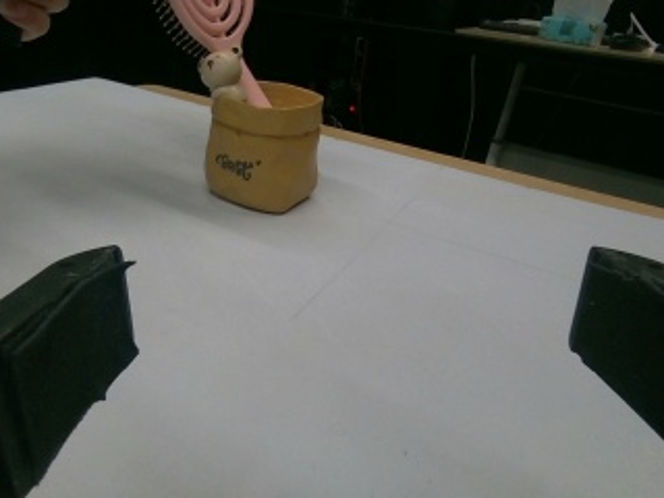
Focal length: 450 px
Q: Is the surface at <650, 370> or the surface at <131, 463> the nearer one?
A: The surface at <650, 370>.
Q: Can you see whether the surface at <279, 295> or the surface at <86, 61> is farther from the camera?
A: The surface at <86, 61>.
Q: Which object lies further away from the lens, the surface at <571, 117> or the surface at <486, 337>?
A: The surface at <571, 117>.
Q: How far away does the surface at <611, 123> sit from the point where this was shot? (in inches)
A: 57.5 inches.
Q: How much distance lies between the surface at <611, 123> and the surface at <650, 370>, point to point? (in inches)
A: 65.5 inches.
Q: What's the spatial distance between the surface at <279, 295> and the surface at <486, 337>? (in inches)
A: 4.3 inches.
